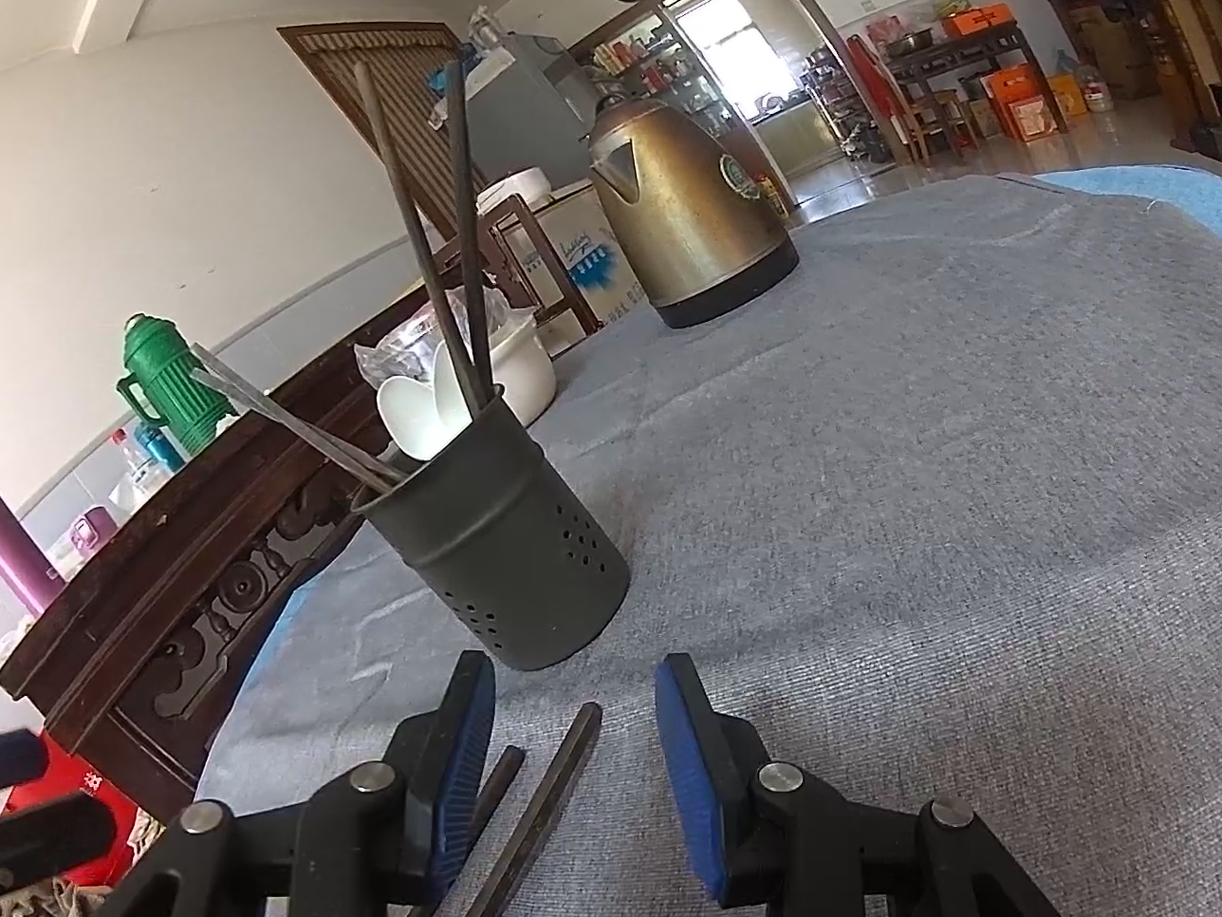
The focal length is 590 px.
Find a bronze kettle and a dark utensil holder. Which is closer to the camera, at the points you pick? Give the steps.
Bronze kettle: pixel (704, 244), depth ≈ 45.9 cm
Dark utensil holder: pixel (493, 531), depth ≈ 21.3 cm
Comparison: 21.3 < 45.9
Answer: dark utensil holder
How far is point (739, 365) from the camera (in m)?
0.368
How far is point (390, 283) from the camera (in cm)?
214.9
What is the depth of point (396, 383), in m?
0.257
